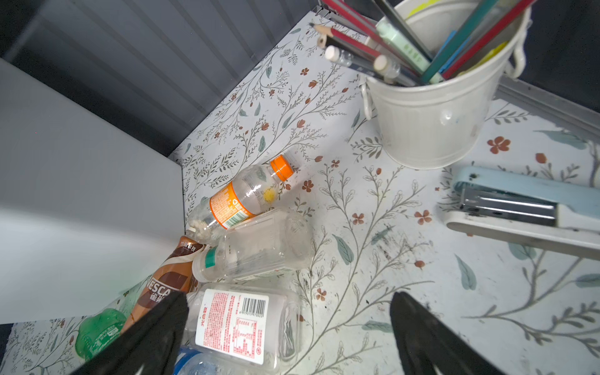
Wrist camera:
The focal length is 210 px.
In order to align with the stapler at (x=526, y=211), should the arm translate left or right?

right

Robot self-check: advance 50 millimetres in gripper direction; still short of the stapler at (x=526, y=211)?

Yes.

